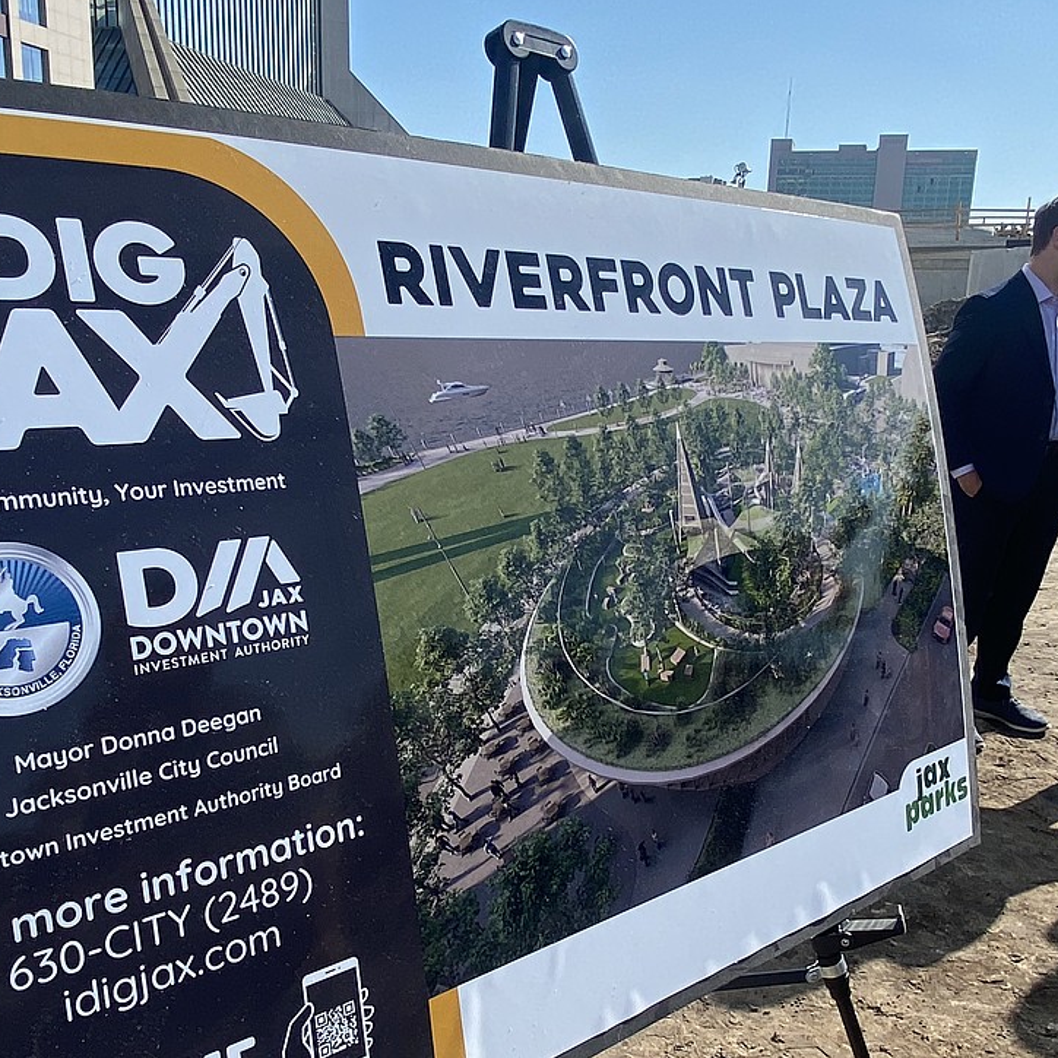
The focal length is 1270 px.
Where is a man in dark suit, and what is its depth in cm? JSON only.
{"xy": [1016, 439], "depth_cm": 411.2}
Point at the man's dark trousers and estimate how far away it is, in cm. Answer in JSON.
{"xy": [1009, 561], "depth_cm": 445.8}
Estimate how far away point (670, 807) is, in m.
1.929
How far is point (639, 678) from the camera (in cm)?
191.4
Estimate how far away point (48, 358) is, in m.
1.447
